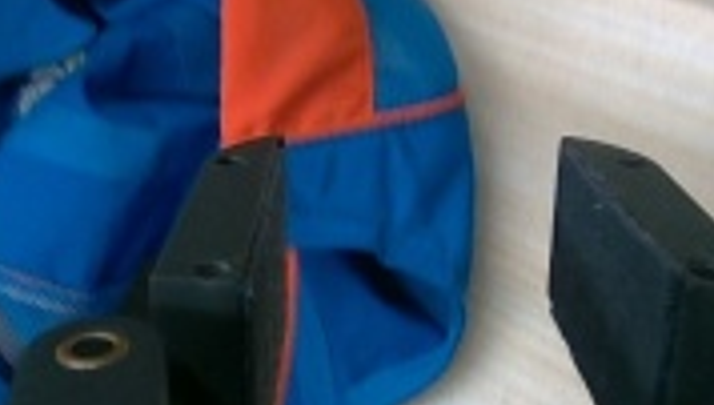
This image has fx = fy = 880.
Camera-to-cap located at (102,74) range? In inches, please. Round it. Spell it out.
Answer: eight inches
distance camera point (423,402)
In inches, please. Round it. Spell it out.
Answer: eight inches
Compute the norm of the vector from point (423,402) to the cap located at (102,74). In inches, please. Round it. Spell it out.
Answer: four inches
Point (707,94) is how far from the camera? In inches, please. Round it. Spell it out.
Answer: seven inches
